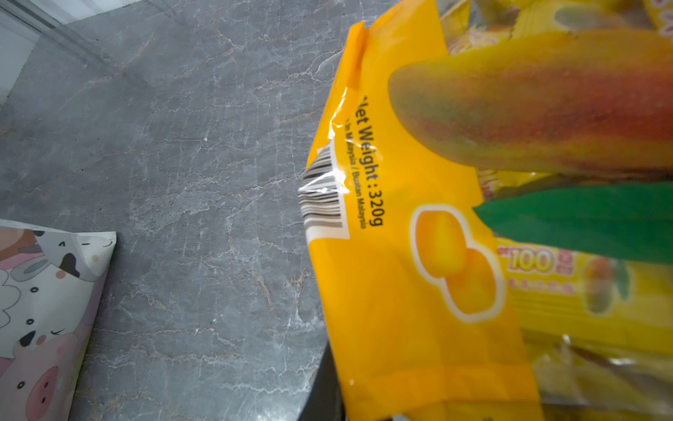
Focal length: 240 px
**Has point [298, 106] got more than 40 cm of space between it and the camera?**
no

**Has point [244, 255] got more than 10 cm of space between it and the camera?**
yes

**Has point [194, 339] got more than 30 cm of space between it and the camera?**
no

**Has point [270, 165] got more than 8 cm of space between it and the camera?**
yes

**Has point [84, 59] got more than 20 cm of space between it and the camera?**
yes

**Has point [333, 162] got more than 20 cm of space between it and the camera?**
no

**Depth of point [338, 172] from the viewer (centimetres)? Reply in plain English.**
About 8.7 cm from the camera.

